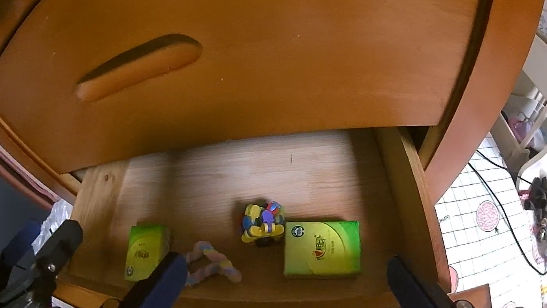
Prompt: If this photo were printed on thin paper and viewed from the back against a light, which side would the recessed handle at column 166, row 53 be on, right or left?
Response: Right.

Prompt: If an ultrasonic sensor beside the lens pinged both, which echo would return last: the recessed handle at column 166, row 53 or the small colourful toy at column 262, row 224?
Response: The small colourful toy.

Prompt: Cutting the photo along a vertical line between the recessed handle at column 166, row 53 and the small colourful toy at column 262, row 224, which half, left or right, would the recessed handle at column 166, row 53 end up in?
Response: Left.

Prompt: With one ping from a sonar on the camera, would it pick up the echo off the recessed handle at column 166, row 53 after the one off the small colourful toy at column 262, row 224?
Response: No.

